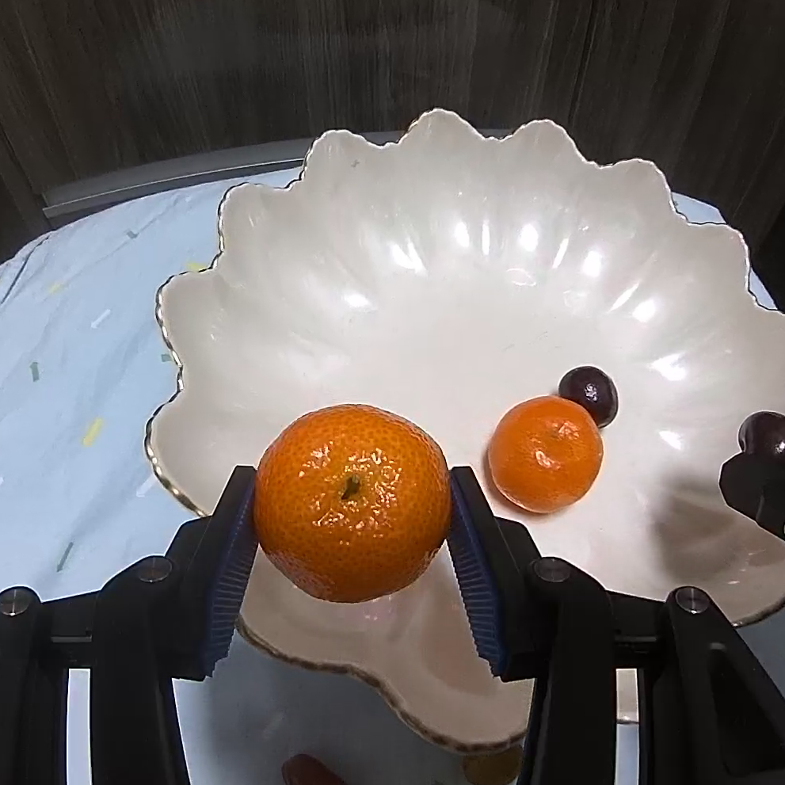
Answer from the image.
The large orange mandarin seen at (350, 515) is roughly 43mm across.
Measured from the camera, the white scalloped bowl is 262mm away.
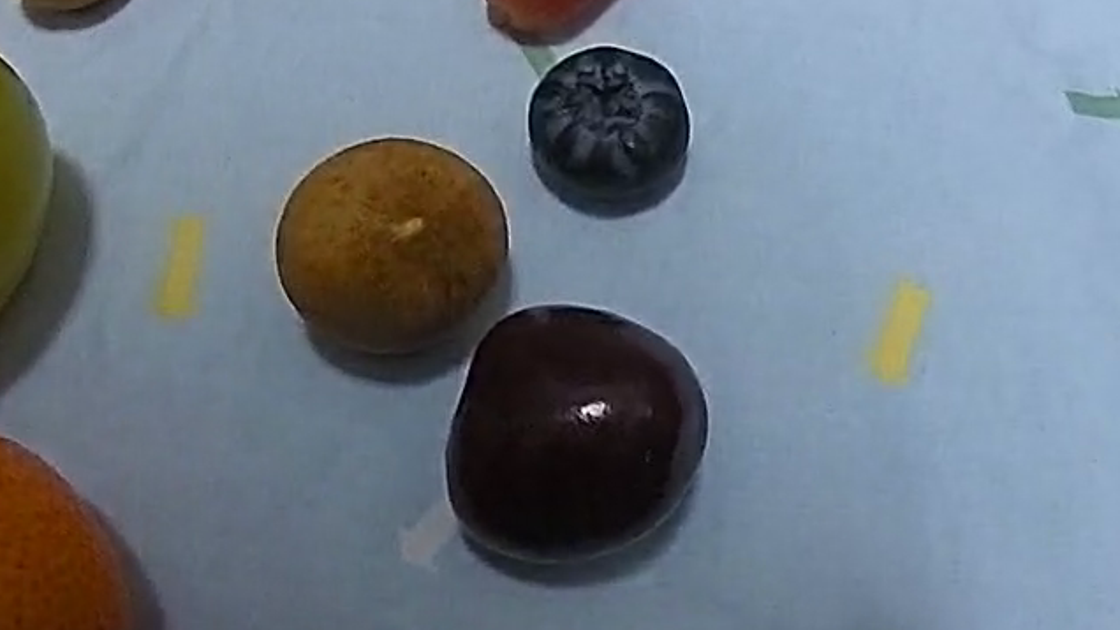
The blueberry seen at (604, 111) is roughly 21mm across.
Measured from the camera, the blueberry seen at (604, 111) is 139mm away.
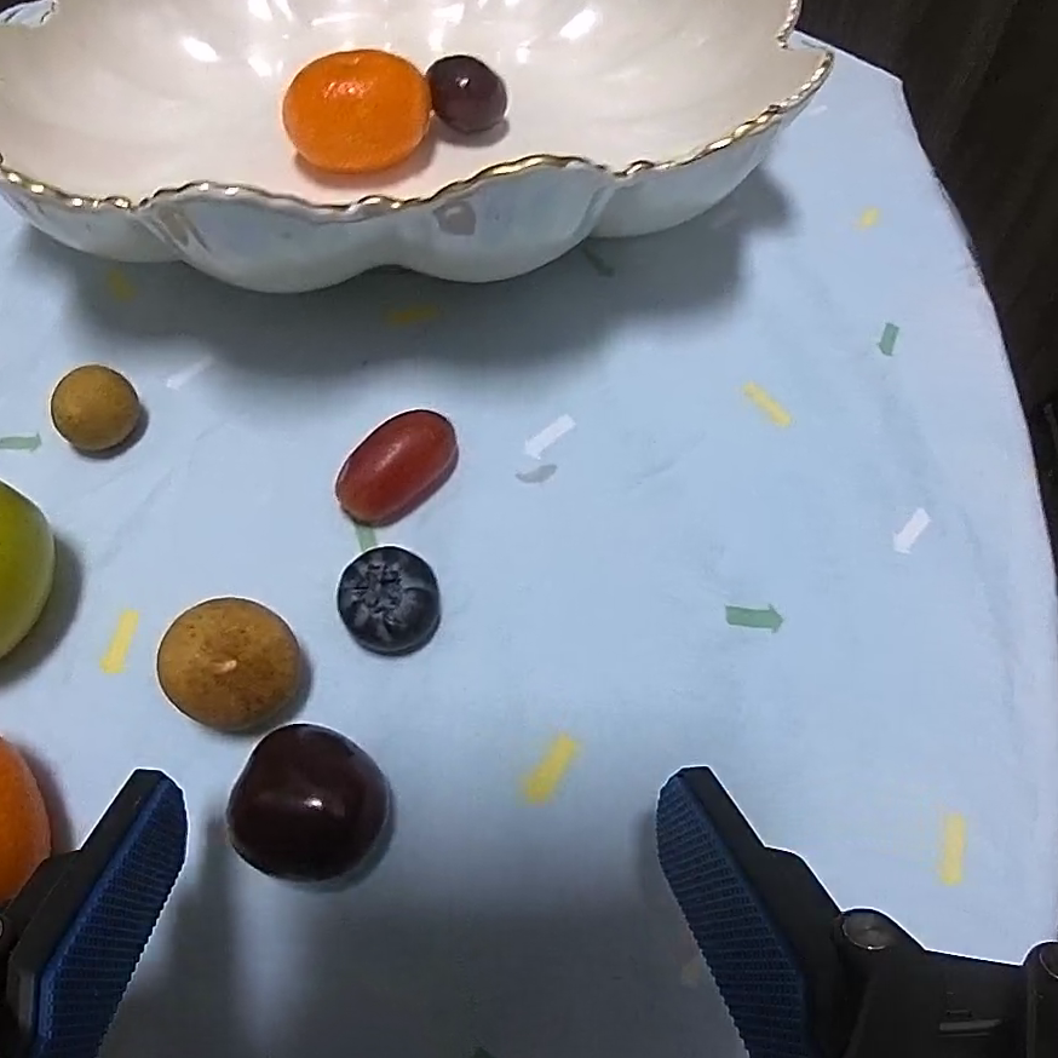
Measured from the camera, the dark purple grape seen at (466, 96) is 205mm away.
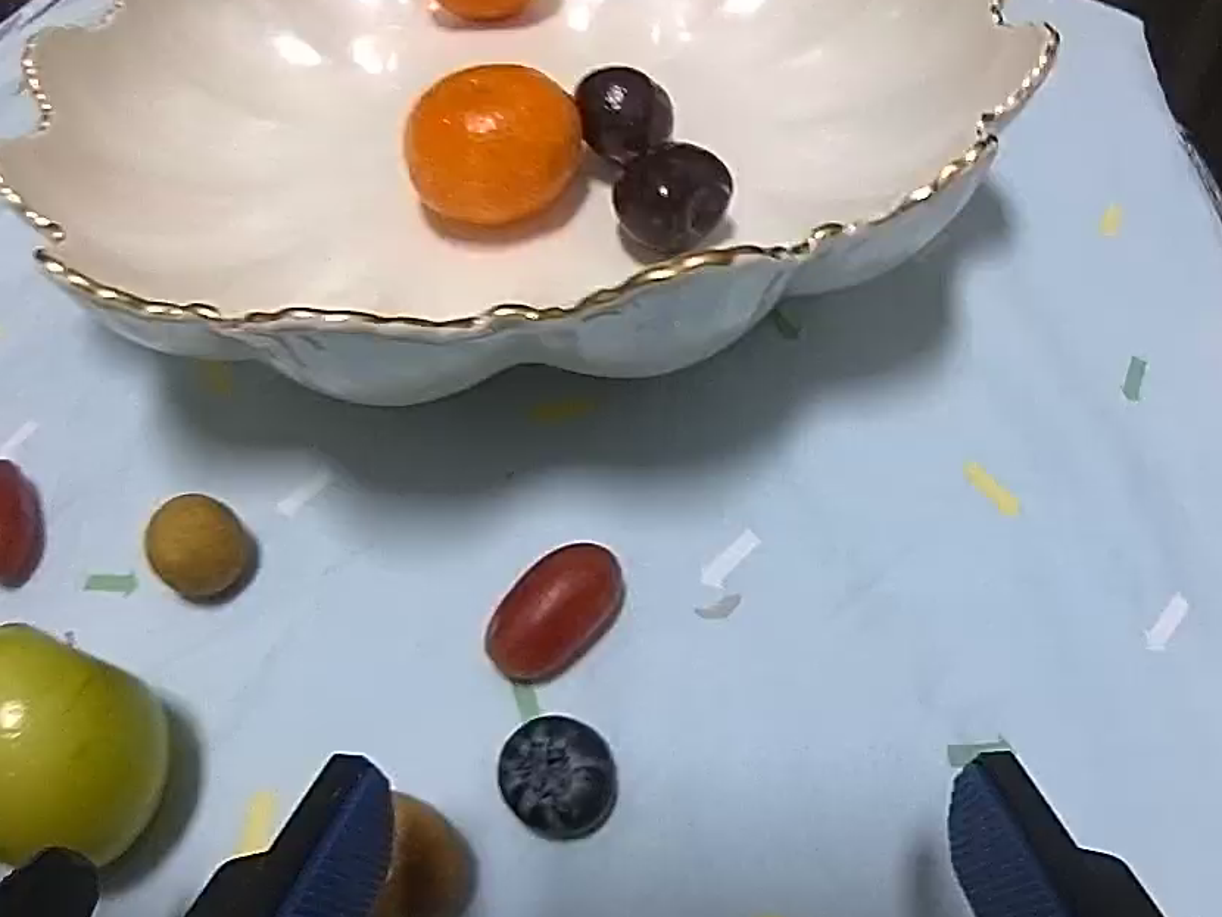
Measured from the camera, the white scalloped bowl is 240mm away.
